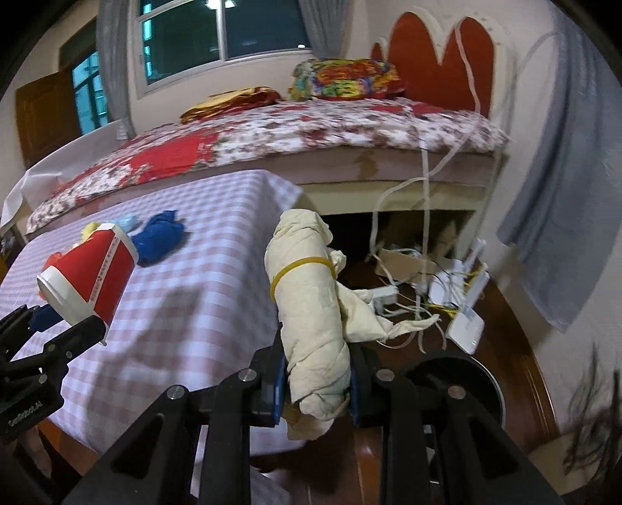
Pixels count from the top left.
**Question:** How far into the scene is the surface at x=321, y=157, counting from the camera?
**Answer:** ~0.513 m

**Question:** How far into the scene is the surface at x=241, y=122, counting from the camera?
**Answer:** ~0.559 m

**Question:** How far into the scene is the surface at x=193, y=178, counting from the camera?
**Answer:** ~0.499 m

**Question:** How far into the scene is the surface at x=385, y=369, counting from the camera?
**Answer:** ~0.079 m

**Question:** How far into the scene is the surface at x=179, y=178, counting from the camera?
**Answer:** ~0.496 m

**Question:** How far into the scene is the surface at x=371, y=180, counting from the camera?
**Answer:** ~0.571 m

